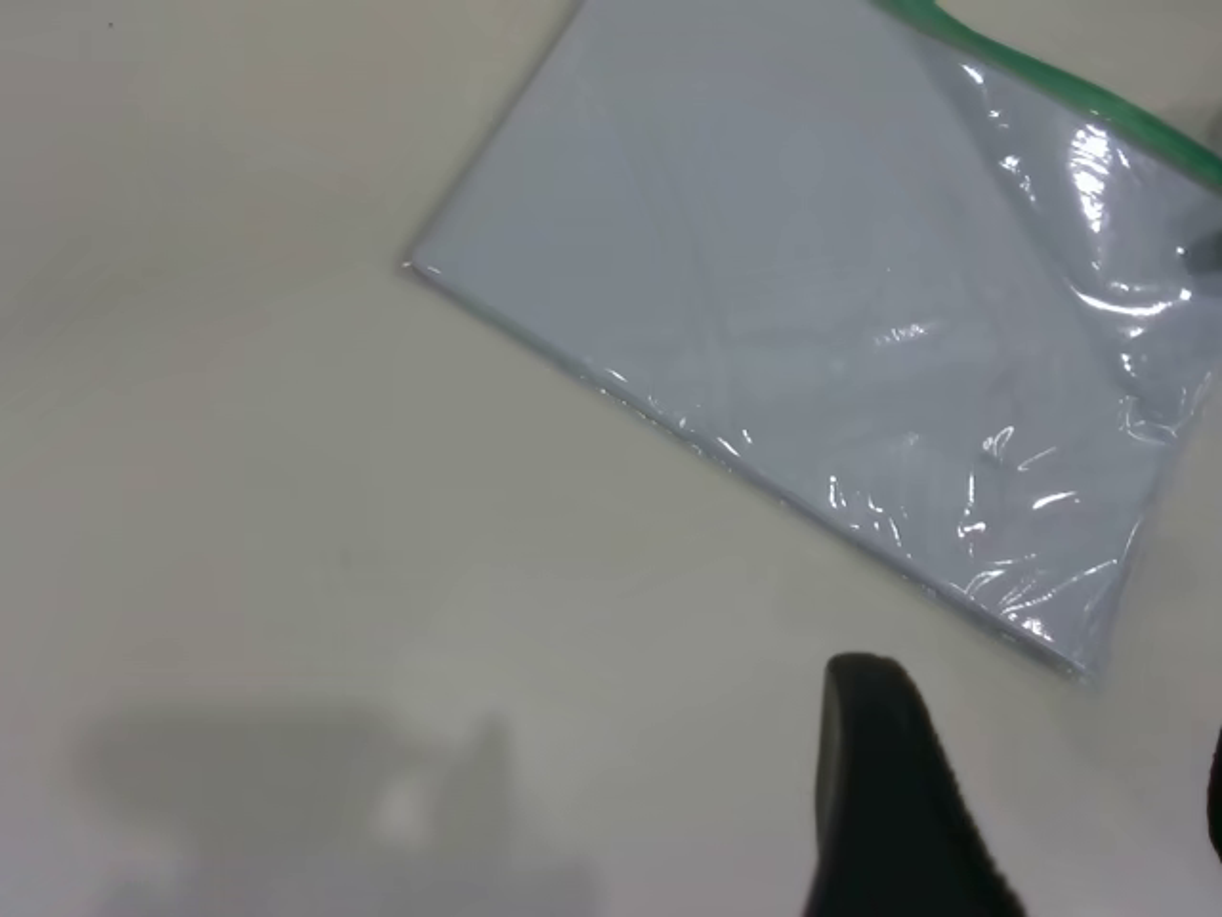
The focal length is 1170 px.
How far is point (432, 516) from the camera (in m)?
0.440
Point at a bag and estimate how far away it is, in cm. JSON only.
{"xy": [820, 287], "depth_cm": 49.5}
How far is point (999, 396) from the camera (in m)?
0.499
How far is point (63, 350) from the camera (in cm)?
42.6
